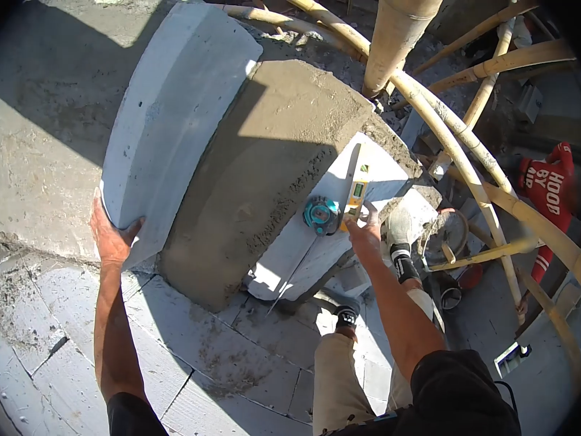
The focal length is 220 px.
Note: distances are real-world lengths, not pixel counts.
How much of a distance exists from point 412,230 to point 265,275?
0.569m

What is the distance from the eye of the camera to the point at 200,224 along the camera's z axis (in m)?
0.531

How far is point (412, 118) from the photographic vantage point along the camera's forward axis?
1915mm

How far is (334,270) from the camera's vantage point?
73.2 cm

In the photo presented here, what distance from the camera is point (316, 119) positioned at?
0.392 m

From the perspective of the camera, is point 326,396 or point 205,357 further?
point 205,357

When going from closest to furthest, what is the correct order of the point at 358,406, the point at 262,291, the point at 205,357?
the point at 358,406 → the point at 205,357 → the point at 262,291

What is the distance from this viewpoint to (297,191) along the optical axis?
0.450 metres

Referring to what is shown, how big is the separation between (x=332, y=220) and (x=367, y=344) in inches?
29.54

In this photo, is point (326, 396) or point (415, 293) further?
point (415, 293)

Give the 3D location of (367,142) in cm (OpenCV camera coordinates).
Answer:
(18.6, -18.3, 49.5)

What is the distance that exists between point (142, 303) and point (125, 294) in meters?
0.061

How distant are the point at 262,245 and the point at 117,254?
1.053 feet

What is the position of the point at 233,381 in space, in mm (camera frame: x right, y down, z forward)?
(-160, 466, 498)

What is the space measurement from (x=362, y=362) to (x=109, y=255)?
3.300ft

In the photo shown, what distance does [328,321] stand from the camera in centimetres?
92.6

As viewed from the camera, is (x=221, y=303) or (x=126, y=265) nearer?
(x=126, y=265)

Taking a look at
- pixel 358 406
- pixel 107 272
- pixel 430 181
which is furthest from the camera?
pixel 430 181

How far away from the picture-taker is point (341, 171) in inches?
20.92

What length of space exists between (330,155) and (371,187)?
168 millimetres

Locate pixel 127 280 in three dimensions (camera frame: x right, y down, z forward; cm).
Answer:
(-51.5, 19.3, 54.9)

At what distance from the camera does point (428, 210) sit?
735 millimetres

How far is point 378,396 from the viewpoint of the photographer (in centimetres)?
65.2
